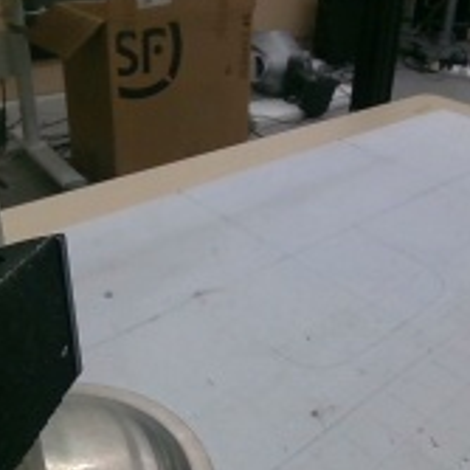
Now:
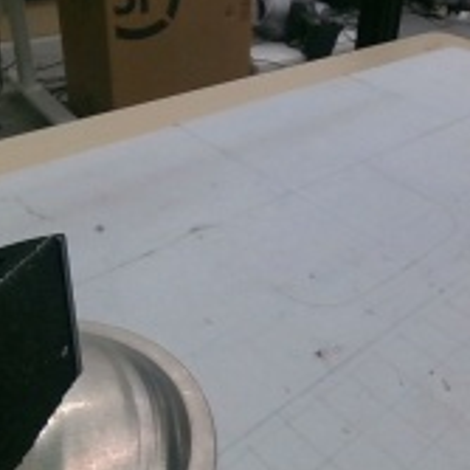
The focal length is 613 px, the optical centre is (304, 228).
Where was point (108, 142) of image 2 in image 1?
[115, 209]
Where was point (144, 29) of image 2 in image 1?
[147, 89]
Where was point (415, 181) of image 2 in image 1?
[405, 243]
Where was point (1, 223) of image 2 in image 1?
hidden
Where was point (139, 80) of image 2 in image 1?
[141, 137]
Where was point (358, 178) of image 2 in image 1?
[352, 241]
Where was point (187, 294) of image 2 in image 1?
[190, 356]
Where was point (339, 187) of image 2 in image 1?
[333, 250]
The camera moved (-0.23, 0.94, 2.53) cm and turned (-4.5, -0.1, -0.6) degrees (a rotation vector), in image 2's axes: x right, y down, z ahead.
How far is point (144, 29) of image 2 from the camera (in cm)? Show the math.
In image 1: (147, 89)
Lens distortion: small
With the camera's turn undone = (147, 89) rotated by (4.5, 0.1, 0.6) degrees = (147, 36)
Shift in y = 36 - 29 = 7 px, too small to triangulate
Depth by eye ~ 167.5 cm
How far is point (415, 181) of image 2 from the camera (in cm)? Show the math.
In image 1: (405, 243)
Lens distortion: small
With the camera's turn undone = (405, 243) rotated by (4.5, 0.1, 0.6) degrees = (406, 196)
Shift in y = 196 - 181 = 15 px
Pixels from centre = 196 - 228 = -32 px
Depth = (focal length * move down - pixels from centre * move ahead) / shift = (613 * 0.94 - (-32) * 2.53) / 15 = (576.22 - (-80.96)) / 15 = 657.18 / 15 = 43.8 cm
